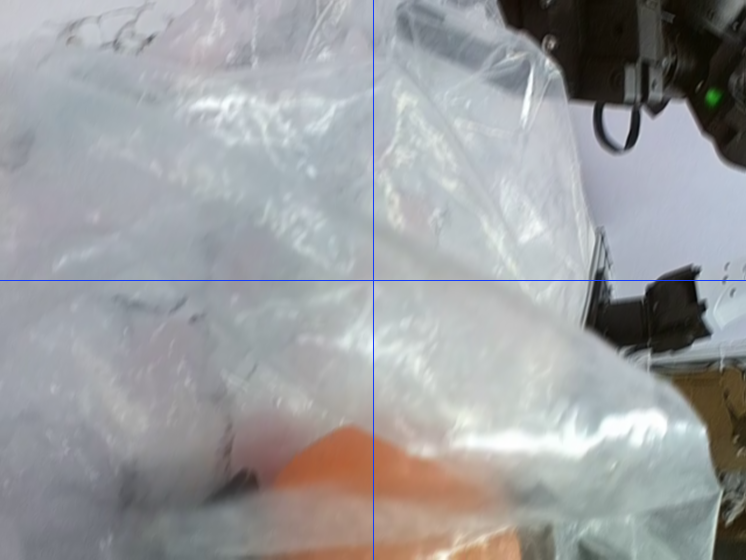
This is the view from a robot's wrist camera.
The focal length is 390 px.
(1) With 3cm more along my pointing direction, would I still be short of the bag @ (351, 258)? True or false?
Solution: True.
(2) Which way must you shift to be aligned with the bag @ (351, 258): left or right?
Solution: Left.
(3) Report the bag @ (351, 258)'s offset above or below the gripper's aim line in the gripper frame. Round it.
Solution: Up: 4cm.
